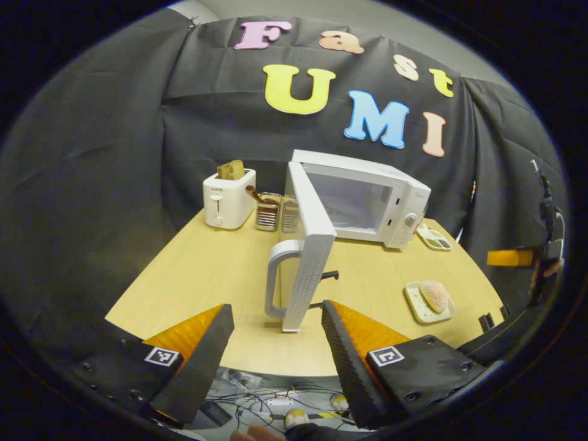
Now determine: pixel (301,222) or pixel (332,218), which is farther from the camera?
Pixel (332,218)

Is pixel (248,370) less than 60cm from the camera?
Yes

How far is pixel (265,171) from me, looking through this camera?
About 95.6cm

Which lies at the greater depth: pixel (342,154) or pixel (425,188)?
Pixel (342,154)

Depth reading at pixel (146,327)?
About 24.3cm

Q: distance between pixel (248,370) and pixel (146,327)?
About 21.9cm

Distance, pixel (342,154) to pixel (425,188)?
About 55.4cm

